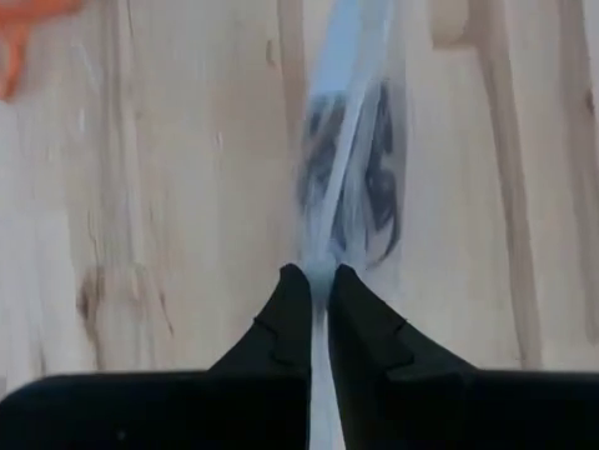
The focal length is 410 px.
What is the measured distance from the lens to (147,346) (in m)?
0.226

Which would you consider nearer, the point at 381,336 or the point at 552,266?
the point at 381,336

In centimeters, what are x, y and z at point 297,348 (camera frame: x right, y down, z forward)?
(0.0, 2.0, 6.7)

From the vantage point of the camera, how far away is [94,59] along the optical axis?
0.229 m

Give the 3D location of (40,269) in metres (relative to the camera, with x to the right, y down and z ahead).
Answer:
(-0.148, 0.025, 0.227)

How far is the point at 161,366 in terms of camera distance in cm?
22.6

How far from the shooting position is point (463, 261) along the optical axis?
0.228 metres

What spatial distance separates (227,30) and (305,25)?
44 millimetres

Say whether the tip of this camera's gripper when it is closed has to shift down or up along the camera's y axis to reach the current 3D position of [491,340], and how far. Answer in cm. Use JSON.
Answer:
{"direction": "down", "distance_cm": 4.6}

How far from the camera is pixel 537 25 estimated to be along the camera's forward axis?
0.231 metres

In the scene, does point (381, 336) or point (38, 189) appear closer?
point (381, 336)

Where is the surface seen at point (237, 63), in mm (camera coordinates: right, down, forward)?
(-35, -92, 229)

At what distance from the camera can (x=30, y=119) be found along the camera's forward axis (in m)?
0.228

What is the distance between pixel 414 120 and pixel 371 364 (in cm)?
18.8

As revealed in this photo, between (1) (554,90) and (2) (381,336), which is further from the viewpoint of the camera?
(1) (554,90)

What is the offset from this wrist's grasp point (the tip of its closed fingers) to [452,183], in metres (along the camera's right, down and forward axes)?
(0.078, -0.041, 0.119)

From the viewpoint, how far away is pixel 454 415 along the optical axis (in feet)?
0.146

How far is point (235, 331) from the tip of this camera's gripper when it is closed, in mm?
131

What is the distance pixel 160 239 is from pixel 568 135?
23.6 centimetres

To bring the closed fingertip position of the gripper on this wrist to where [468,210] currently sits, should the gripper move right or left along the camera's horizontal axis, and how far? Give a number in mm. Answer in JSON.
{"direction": "right", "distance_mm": 87}

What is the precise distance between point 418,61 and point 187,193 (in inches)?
5.88

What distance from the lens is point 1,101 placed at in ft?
0.748

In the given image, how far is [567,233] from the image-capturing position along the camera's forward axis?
22.9 centimetres

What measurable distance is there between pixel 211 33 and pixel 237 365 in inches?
8.57

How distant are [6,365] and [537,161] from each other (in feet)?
1.052
